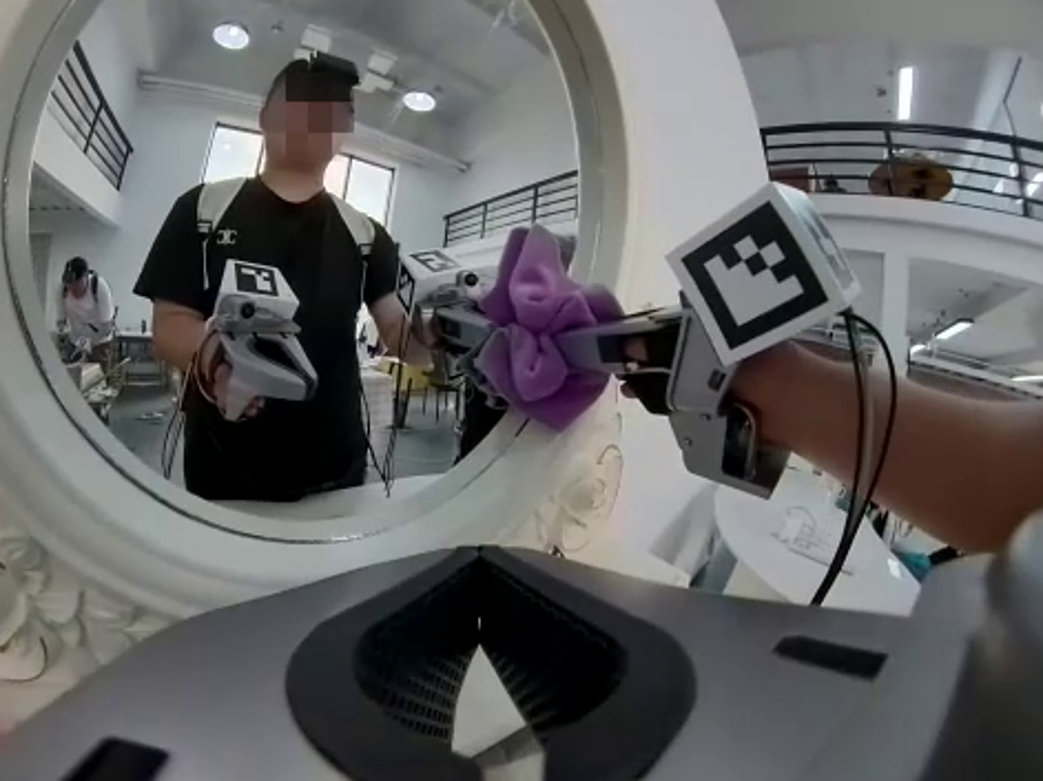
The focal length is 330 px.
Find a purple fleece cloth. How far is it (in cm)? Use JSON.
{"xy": [534, 302], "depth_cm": 25.3}
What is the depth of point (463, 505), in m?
0.266
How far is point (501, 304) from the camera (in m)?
0.266
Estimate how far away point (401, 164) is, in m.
5.333
